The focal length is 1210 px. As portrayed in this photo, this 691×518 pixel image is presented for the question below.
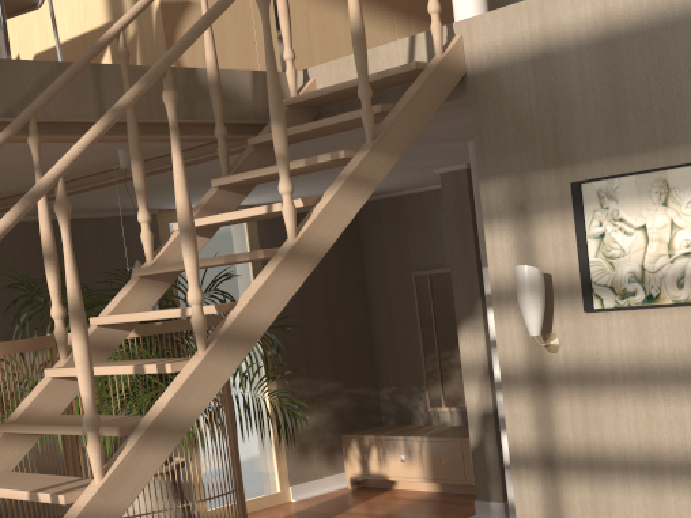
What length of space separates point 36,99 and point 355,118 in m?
1.19

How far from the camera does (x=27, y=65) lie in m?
4.83

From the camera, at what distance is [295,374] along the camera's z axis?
988 cm

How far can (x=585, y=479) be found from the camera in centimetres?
454

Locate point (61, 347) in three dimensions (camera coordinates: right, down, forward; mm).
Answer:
(-1063, 338, 4670)

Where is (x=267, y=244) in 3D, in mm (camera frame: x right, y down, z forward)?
(-618, -113, 9824)

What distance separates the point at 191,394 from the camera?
153 inches

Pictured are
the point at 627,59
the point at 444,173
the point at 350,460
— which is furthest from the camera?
the point at 350,460

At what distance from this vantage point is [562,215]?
4536 mm

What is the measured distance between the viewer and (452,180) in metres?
8.11

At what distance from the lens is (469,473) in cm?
889

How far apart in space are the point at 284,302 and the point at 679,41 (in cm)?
162

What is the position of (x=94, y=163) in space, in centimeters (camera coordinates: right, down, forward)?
(-130, -49, 652)

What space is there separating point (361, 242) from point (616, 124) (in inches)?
245

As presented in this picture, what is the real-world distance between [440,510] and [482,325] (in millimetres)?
1511

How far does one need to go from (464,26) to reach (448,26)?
0.09 m

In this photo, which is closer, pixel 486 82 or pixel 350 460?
pixel 486 82

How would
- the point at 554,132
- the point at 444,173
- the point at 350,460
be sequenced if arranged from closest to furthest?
the point at 554,132 < the point at 444,173 < the point at 350,460

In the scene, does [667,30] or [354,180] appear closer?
[667,30]

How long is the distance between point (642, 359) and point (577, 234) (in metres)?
0.53

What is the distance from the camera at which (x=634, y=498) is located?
14.3ft

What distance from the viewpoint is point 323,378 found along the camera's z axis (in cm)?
1007

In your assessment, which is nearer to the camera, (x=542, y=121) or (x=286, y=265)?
(x=286, y=265)
